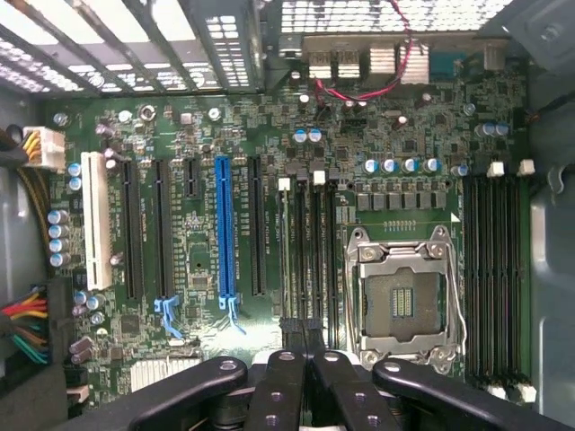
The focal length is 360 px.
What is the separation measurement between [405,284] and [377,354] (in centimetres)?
5.0

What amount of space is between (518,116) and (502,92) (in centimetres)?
2.0

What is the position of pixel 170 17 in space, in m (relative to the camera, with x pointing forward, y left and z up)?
(0.141, 0.047, 0.081)

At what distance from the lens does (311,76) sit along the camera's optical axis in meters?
0.22

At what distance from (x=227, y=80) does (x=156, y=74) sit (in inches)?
1.57

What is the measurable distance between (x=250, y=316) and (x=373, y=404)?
0.17 meters

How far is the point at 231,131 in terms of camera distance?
0.23m

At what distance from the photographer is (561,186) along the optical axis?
216mm

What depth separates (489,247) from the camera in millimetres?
237

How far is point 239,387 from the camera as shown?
9.6 cm

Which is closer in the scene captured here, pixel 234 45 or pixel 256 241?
pixel 234 45

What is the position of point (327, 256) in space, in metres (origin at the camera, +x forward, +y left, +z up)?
(0.236, -0.027, -0.024)

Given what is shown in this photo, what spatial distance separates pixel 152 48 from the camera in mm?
166

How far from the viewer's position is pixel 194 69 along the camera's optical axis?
0.634 ft

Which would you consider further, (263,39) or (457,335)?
(457,335)

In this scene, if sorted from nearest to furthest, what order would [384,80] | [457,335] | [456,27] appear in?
[456,27] → [384,80] → [457,335]

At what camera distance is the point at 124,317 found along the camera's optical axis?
23.5 cm
